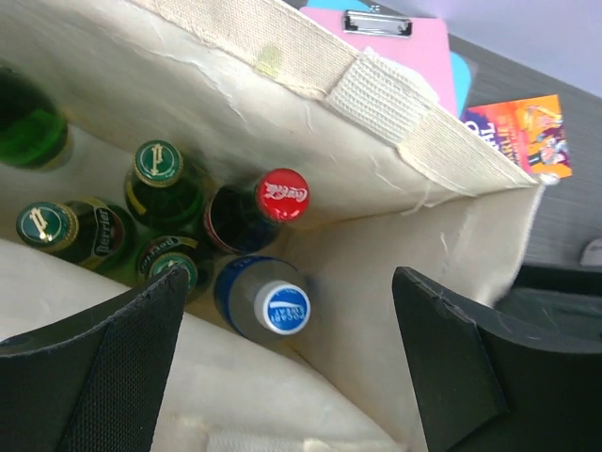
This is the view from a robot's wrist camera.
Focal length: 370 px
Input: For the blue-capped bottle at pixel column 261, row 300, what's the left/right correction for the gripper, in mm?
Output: left by 20 mm
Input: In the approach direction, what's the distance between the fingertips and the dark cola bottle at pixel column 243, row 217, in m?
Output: 0.08 m
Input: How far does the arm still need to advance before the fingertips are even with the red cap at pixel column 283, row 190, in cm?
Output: 5 cm
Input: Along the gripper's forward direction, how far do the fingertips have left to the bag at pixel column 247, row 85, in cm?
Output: 6 cm
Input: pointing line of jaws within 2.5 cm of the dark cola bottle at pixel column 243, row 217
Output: no
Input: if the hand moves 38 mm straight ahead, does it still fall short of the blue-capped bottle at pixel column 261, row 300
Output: no
